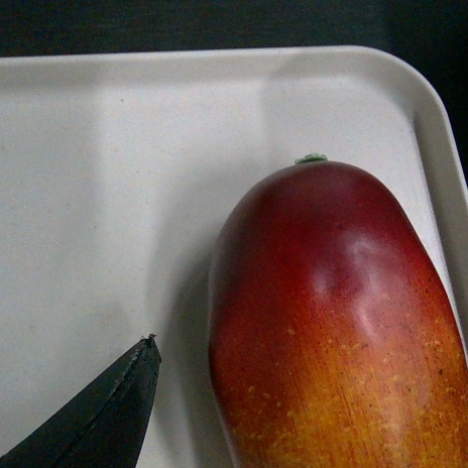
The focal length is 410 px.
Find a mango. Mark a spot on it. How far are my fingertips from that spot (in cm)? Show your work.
Where the fingertips would meet: pixel (318, 341), depth: about 10.0 cm
Mango: pixel (345, 334), depth: about 7.5 cm
Forward = object depth - fingertip depth = 7.5 - 10.0 = -2.5 cm
Right of the fingertips: about 0.3 cm
Down from the fingertips: about -0.7 cm
Total distance = sqrt(forward^2 + right^2 + down^2) = sqrt((-2.5)^2 + 0.3^2 + (-0.7)^2) = 2.6 cm
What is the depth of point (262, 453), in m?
0.08
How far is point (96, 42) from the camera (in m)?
0.15
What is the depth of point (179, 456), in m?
0.12
